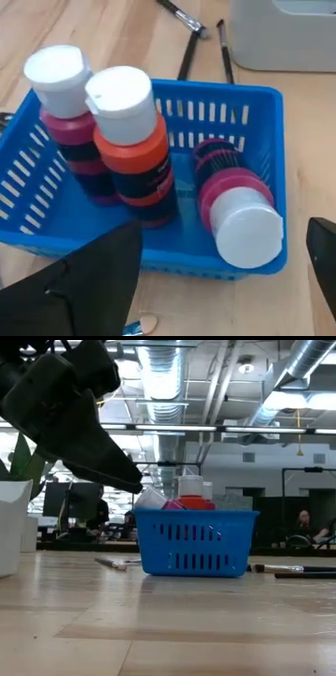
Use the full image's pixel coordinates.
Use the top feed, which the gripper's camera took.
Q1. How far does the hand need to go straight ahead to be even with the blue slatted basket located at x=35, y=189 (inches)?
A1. About 3 inches.

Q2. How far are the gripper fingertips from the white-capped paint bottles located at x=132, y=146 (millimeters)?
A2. About 60 millimeters.

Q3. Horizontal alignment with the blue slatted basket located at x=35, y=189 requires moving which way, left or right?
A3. Left.

